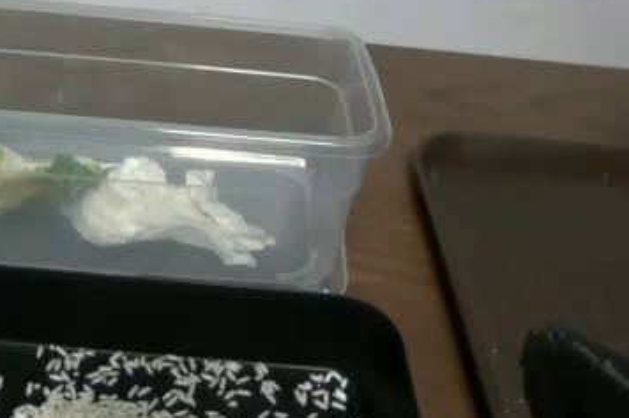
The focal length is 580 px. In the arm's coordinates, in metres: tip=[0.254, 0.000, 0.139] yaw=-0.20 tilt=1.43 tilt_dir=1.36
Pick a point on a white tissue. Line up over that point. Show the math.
White tissue: at (135, 210)
Spot straight below the gripper: below the picture
Offset right in the picture ≈ -0.047 m
Offset up in the picture ≈ 0.156 m
Picture right, in the arm's axes = (cos(yaw), sin(yaw)) = (cos(-0.20), sin(-0.20)) = (0.980, -0.199)
Picture up, in the arm's axes = (-sin(yaw), cos(yaw)) = (0.199, 0.980)
Move = offset right × picture right + offset up × picture up = -0.047 × (0.980, -0.199) + 0.156 × (0.199, 0.980) = (-0.015, 0.162) m
New position = tip + move = (0.254, 0.000) + (-0.015, 0.162) = (0.239, 0.162) m
Distance to move = √((-0.015)² + 0.162²) = 0.163 m
Already lined up (within 0.02 m)? 0.163 ≥ 0.02, so no
